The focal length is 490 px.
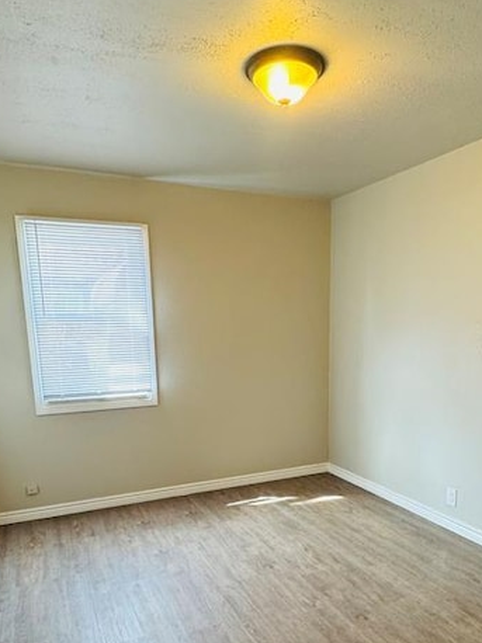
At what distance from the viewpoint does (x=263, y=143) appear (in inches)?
128

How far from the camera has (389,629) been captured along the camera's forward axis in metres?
2.06

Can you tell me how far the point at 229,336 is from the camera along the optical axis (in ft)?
13.9

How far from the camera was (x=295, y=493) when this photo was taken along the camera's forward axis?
401 centimetres

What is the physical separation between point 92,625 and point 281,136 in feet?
9.49

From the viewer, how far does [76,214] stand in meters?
3.80

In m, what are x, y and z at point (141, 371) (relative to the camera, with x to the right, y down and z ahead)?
(-0.80, 0.44, 3.92)

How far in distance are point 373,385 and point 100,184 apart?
262cm

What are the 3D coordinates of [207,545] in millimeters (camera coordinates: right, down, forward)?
(-228, 1519, 3022)

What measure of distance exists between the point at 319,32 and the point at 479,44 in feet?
2.12

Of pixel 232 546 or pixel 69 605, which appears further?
pixel 232 546

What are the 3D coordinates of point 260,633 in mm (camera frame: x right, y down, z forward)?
(94, 1501, 2057)

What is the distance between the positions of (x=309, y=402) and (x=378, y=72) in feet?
9.31

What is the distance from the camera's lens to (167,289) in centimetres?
402

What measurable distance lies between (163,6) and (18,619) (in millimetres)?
2739

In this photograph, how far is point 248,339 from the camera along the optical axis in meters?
4.30

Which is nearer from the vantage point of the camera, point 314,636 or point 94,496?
point 314,636

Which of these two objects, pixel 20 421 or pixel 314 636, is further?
pixel 20 421

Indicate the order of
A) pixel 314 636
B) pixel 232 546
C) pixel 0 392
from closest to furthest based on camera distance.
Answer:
pixel 314 636 → pixel 232 546 → pixel 0 392

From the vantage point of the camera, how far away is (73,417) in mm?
3721

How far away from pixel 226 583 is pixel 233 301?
2364 millimetres

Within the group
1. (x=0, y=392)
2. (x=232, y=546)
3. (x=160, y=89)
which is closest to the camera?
(x=160, y=89)

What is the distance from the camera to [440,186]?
11.3 ft
